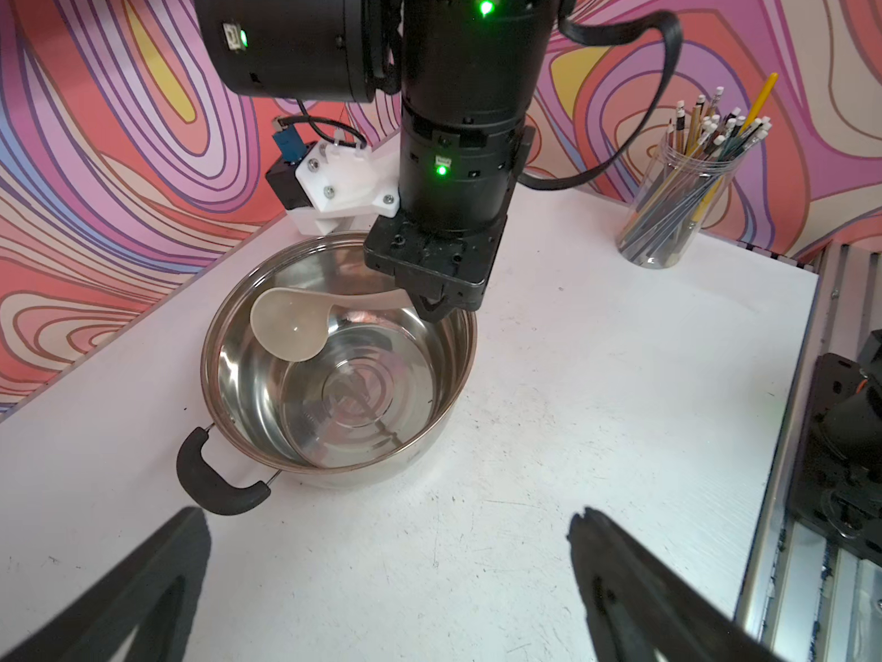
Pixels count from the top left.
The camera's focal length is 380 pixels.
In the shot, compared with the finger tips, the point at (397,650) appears lower.
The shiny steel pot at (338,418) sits 34.8 centimetres from the gripper's fingertips.
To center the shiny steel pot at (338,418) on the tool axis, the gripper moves 6.0 centimetres to the left and 20.4 centimetres down.
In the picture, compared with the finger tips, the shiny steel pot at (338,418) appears higher.
